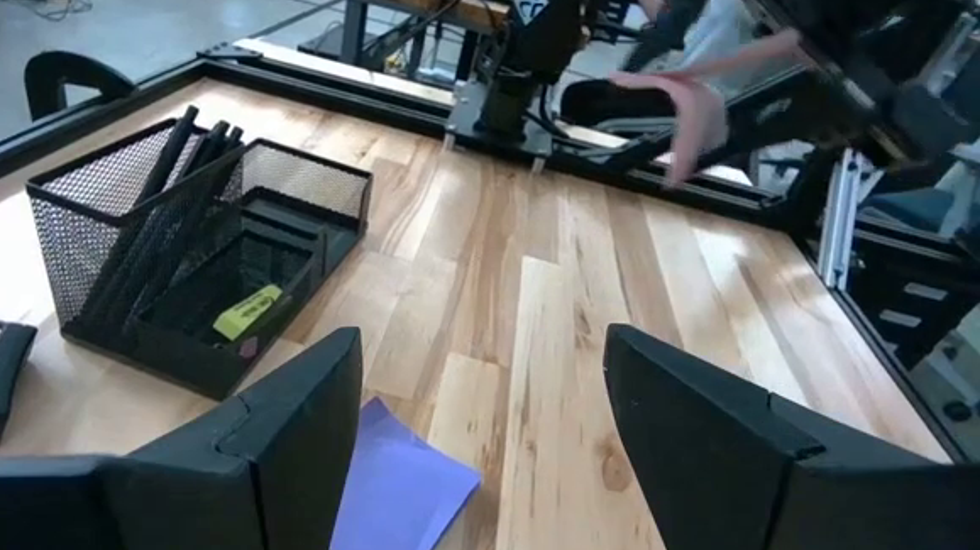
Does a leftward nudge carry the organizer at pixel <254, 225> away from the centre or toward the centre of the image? away from the centre
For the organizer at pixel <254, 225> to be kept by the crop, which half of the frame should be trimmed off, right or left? right
